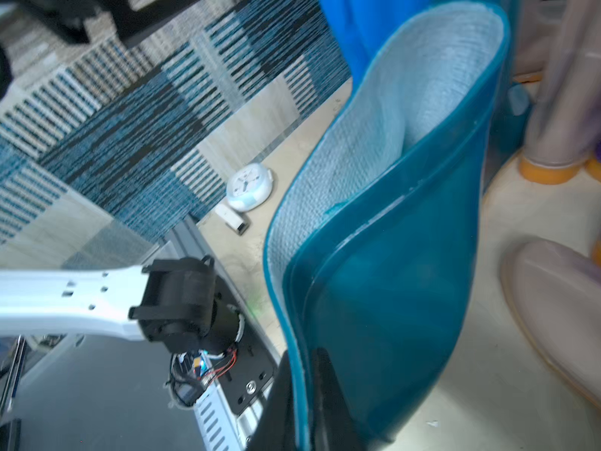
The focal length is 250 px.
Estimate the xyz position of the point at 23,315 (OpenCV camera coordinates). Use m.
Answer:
(-0.255, 0.077, 0.237)

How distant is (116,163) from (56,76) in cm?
14.2

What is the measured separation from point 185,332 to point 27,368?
53.8 centimetres

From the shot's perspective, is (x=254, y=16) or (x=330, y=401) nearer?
(x=330, y=401)

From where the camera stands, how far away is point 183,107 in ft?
1.668

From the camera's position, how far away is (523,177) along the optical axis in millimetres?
329

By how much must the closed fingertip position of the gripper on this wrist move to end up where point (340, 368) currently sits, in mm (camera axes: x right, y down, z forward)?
(16, 11, 20)

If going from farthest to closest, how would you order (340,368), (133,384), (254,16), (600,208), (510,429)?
(254,16) > (133,384) > (600,208) > (510,429) > (340,368)

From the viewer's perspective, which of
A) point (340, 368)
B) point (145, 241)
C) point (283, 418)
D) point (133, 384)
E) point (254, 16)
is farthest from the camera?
point (145, 241)

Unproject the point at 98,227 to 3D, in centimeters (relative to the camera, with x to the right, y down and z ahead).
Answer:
(-40.6, 0.4, 51.5)

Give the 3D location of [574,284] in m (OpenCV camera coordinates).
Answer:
(0.238, 0.048, 0.216)

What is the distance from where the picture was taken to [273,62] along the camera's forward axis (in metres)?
0.570

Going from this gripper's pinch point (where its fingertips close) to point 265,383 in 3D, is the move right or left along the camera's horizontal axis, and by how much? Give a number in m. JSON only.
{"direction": "left", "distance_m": 0.046}

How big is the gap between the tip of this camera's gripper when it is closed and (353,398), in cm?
4.0

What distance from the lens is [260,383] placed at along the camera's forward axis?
1.054ft

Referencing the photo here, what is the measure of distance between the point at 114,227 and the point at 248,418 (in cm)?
44.7

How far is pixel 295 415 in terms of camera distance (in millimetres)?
66

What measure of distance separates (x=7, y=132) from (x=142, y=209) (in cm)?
21.4

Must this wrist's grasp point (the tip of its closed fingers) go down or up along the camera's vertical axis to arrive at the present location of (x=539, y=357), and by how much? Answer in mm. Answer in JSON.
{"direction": "down", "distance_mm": 66}

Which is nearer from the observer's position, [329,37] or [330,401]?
[330,401]

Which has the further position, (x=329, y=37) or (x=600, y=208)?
(x=329, y=37)

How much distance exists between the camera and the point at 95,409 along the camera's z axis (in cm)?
40.8

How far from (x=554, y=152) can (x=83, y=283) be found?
52.5 cm

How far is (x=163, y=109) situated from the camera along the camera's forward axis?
1.612 ft

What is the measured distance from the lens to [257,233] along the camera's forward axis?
1.570 ft

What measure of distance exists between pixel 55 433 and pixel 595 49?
0.799 metres

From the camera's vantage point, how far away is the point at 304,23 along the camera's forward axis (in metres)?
0.573
